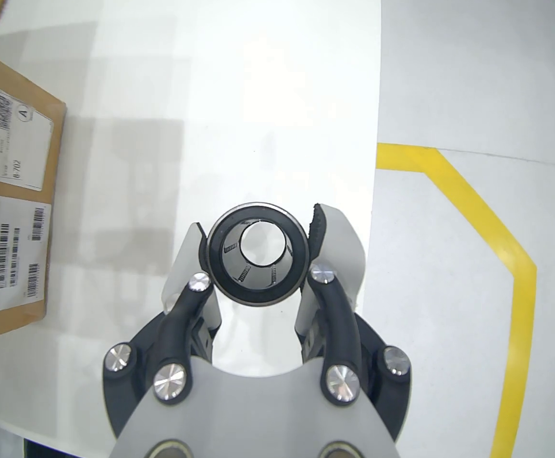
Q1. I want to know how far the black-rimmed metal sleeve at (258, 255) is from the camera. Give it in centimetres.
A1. 21.8 centimetres.

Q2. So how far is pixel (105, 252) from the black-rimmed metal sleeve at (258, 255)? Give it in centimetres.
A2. 15.6 centimetres.

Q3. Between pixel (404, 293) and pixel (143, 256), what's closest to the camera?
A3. Pixel (143, 256).

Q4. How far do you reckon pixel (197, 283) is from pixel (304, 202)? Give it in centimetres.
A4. 14.8 centimetres.

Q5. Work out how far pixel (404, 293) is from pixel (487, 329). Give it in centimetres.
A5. 33.0 centimetres.

